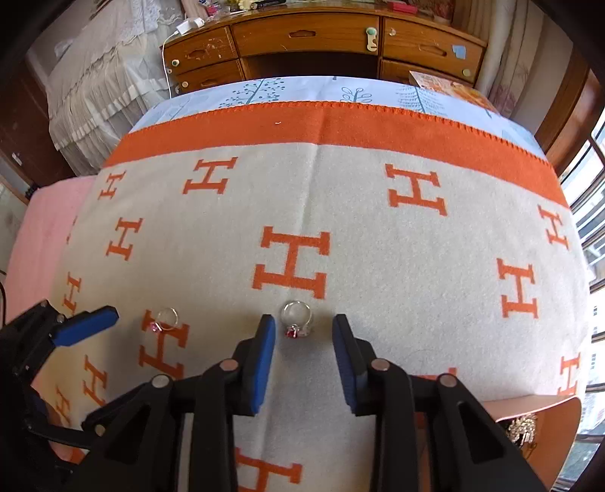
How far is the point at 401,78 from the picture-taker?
536 millimetres

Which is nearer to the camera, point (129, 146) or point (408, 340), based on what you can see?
point (408, 340)

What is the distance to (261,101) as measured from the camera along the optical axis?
0.23m

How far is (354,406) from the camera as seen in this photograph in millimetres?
68

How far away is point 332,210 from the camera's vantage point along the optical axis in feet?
0.51

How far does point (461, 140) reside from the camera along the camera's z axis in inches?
6.77

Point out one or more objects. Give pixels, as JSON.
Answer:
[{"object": "pink jewelry tray", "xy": [545, 416]}, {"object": "red-stone ring", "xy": [296, 320]}]

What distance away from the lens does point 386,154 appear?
0.17m

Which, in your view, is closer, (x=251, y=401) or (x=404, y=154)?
(x=251, y=401)

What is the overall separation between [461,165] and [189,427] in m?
0.30

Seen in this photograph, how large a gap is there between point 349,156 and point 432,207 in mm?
78

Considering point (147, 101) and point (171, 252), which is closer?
point (171, 252)

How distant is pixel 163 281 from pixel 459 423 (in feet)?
0.62

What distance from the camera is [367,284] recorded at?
13.4cm

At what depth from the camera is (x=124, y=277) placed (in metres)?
0.16

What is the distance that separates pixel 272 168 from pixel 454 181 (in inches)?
6.04

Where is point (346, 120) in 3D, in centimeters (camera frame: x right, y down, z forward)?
(4.2, -13.6, 19.2)

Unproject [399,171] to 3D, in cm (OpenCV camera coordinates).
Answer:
(7.7, -7.1, 16.3)
